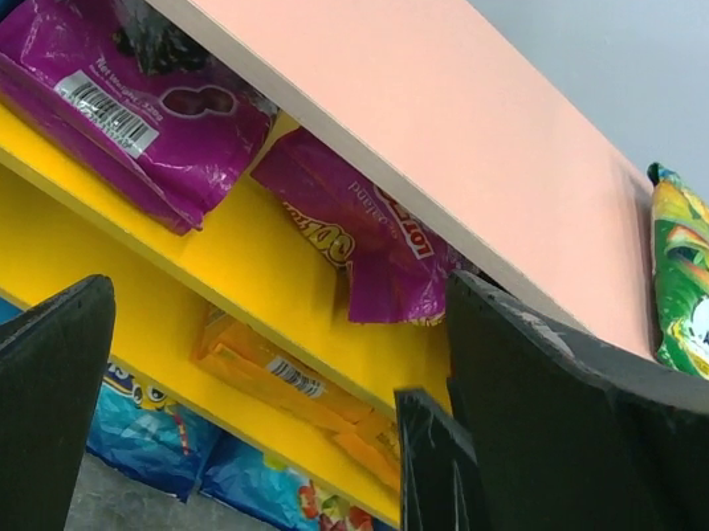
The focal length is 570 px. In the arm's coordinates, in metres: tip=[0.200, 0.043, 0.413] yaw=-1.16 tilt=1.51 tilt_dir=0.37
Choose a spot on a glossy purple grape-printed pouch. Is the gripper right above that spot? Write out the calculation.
Glossy purple grape-printed pouch: pixel (101, 74)
Going straight down, the gripper lands at: (263, 296)
Error right in the image ≈ -0.042 m
Error up in the image ≈ 0.139 m
Image right, in the arm's axes = (cos(yaw), sin(yaw)) = (cos(-1.16), sin(-1.16)) = (0.399, -0.917)
Image up, in the arm's axes = (-sin(yaw), cos(yaw)) = (0.917, 0.399)
Move = error right × image right + error up × image up = -0.042 × (0.399, -0.917) + 0.139 × (0.917, 0.399) = (0.111, 0.094) m
New position = tip + move = (0.200, 0.043) + (0.111, 0.094) = (0.311, 0.137) m
Distance to move = √(0.111² + 0.094²) = 0.145 m
Lined up (within 0.02 m)? 0.145 ≥ 0.02, so no
